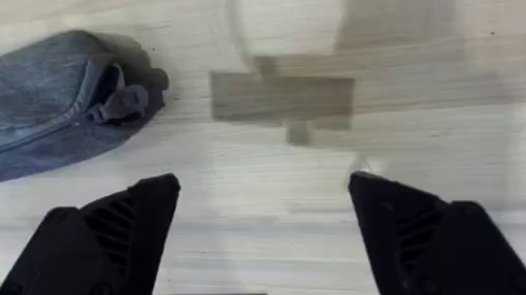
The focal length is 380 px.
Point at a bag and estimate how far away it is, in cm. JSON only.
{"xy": [25, 107], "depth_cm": 23.8}
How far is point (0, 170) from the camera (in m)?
0.265
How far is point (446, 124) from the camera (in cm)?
26.4
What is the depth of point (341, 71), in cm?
25.8
